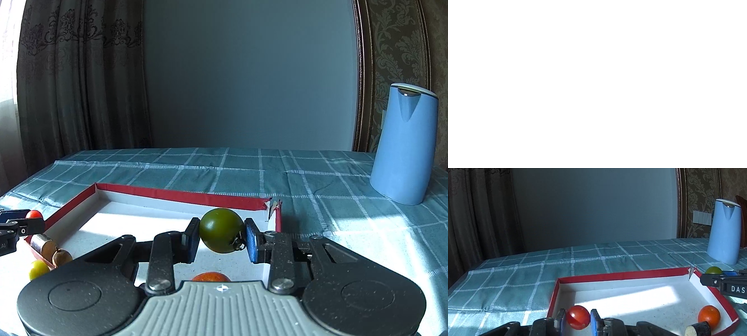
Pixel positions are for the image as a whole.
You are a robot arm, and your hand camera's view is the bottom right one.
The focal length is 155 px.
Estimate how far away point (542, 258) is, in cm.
52.3
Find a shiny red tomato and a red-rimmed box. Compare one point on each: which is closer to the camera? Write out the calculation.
Shiny red tomato: pixel (578, 318), depth ≈ 13.7 cm
Red-rimmed box: pixel (625, 275), depth ≈ 31.0 cm
Depths: 13.7 < 31.0
Answer: shiny red tomato
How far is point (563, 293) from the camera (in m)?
0.318
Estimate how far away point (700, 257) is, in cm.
42.5
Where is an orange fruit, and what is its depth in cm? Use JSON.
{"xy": [709, 316], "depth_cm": 17.0}
